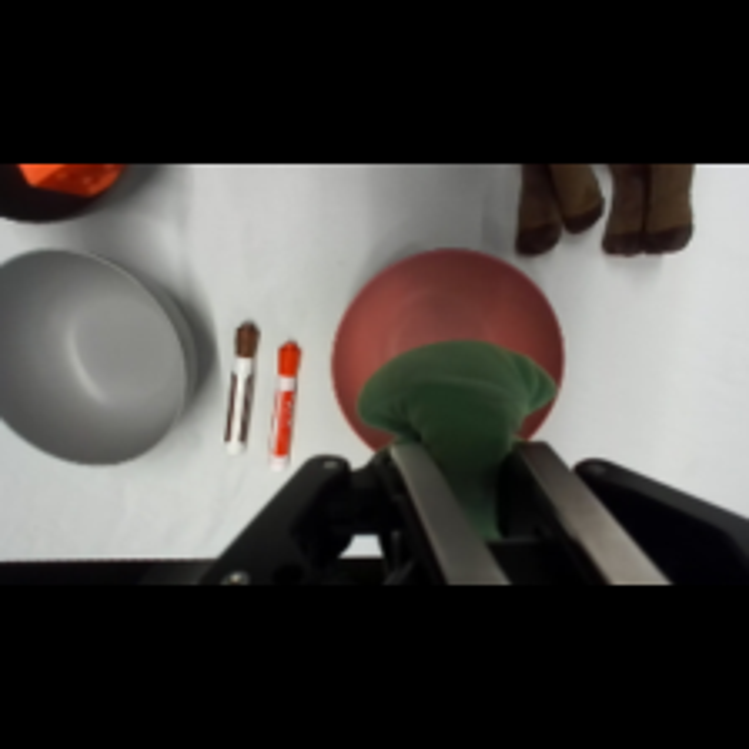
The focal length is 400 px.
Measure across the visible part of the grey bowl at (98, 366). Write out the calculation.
Real size ≈ 17.2 cm
Opposite edges: (98, 259), (98, 463)
Size in the image = 463 − 259 = 204 px
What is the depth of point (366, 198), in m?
0.333
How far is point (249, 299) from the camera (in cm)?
35.9
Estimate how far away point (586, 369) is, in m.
0.361
